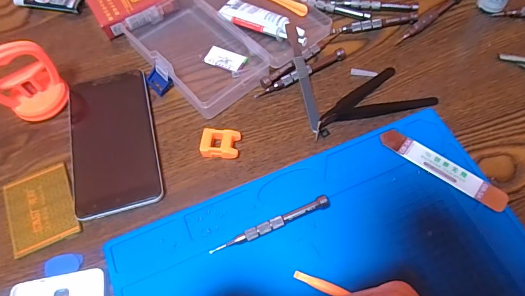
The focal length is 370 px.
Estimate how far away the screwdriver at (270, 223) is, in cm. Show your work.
Edge pixels: (209, 253), (329, 199)
Physical size across the view ≈ 10.8 cm
Apparent size = √((329 - 209)² + (253 - 199)²) = 132 px
Depth = focal length · physical size / apparent size = 370 · 10.8 / 132 = 30.3 cm
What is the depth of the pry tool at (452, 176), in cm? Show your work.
Edge pixels: (382, 133), (507, 206)
Physical size across the view ≈ 12.8 cm
Apparent size = √((507 - 382)² + (206 - 133)²) = 145 px
Depth = focal length · physical size / apparent size = 370 · 12.8 / 145 = 32.7 cm
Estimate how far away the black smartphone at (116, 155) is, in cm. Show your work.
Edge pixels: (100, 78), (122, 212)
Physical size across the view ≈ 12.8 cm
Apparent size = √((122 - 100)² + (212 - 78)²) = 136 px
Depth = focal length · physical size / apparent size = 370 · 12.8 / 136 = 34.8 cm
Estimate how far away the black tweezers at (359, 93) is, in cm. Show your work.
Edge pixels: (316, 134), (438, 100)
Physical size across the view ≈ 12.5 cm
Apparent size = √((438 - 316)² + (134 - 100)²) = 127 px
Depth = focal length · physical size / apparent size = 370 · 12.5 / 127 = 36.4 cm
